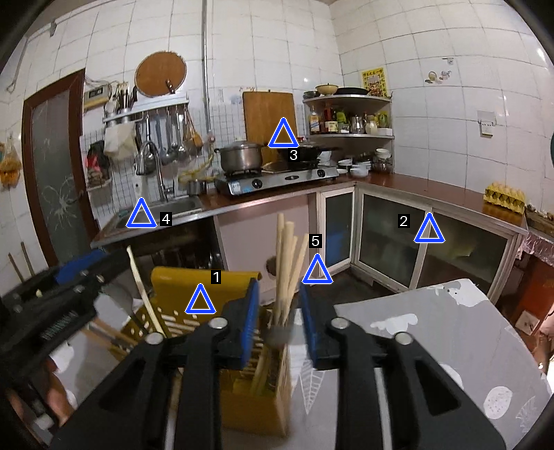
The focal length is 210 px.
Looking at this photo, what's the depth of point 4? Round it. ~103 centimetres
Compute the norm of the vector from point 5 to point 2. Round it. ~76 centimetres
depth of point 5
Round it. ~139 centimetres
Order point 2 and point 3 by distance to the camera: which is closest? point 2
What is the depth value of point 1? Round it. ~17 centimetres
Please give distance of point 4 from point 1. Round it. ~113 centimetres
